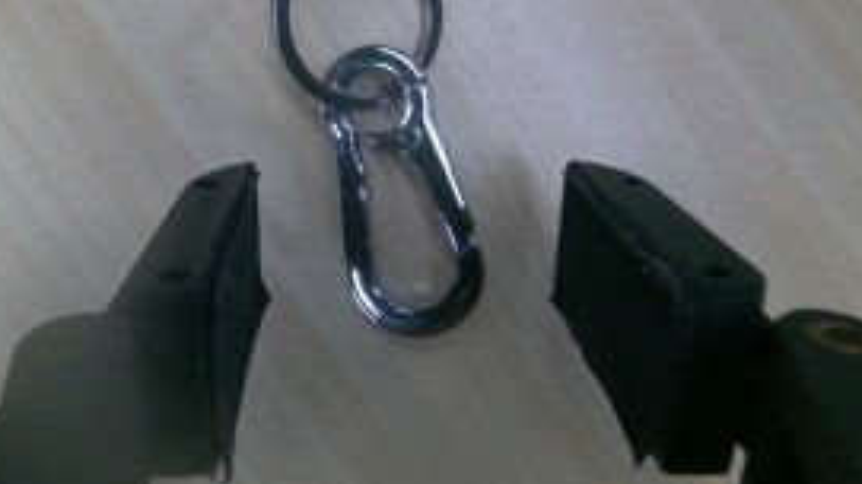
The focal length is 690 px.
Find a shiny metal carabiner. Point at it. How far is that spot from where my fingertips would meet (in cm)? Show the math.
Where the fingertips would meet: pixel (403, 215), depth ≈ 11.2 cm
Shiny metal carabiner: pixel (408, 141), depth ≈ 11.9 cm
Forward = object depth - fingertip depth = 11.9 - 11.2 = 0.7 cm
Right of the fingertips ≈ 0.1 cm
Down from the fingertips ≈ -1.2 cm
Straight-line distance = √(forward² + right² + down²) = √(0.7² + 0.1² + (-1.2)²) = 1.4 cm
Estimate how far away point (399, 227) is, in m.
0.121
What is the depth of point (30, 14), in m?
0.118
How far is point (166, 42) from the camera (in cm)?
11.8
